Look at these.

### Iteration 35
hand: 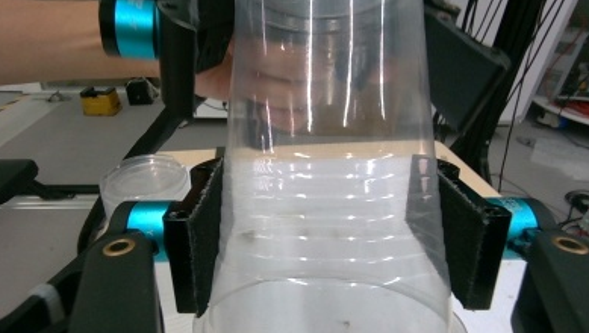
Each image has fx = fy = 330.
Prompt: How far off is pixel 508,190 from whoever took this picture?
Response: 171 centimetres


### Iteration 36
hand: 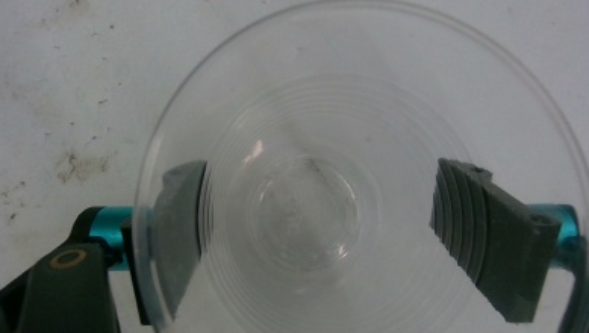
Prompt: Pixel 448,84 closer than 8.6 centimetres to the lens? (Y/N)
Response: N

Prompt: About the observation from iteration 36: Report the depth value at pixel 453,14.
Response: 16 centimetres

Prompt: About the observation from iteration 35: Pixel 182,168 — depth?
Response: 20 centimetres

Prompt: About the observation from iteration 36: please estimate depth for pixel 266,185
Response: 13 centimetres

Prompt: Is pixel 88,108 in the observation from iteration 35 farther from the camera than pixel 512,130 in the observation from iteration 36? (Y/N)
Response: Y

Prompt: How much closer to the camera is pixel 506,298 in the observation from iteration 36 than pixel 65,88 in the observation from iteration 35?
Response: 283 centimetres

